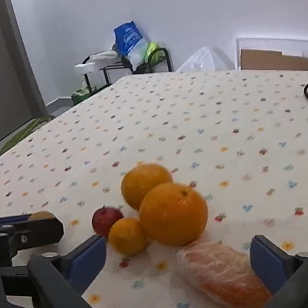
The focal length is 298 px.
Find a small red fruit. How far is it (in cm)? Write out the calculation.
Location: (107, 219)
Edges: (94, 231), (115, 207)
Size in pixels = √((115 - 94)² + (231 - 207)²) = 32 px
Actual size ≈ 2.3 cm
Depth = focal length · actual size / size in pixels = 298 · 2.3 / 32 = 21.4 cm
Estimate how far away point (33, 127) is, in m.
2.478
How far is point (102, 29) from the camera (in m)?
2.009
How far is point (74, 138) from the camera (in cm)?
36.4
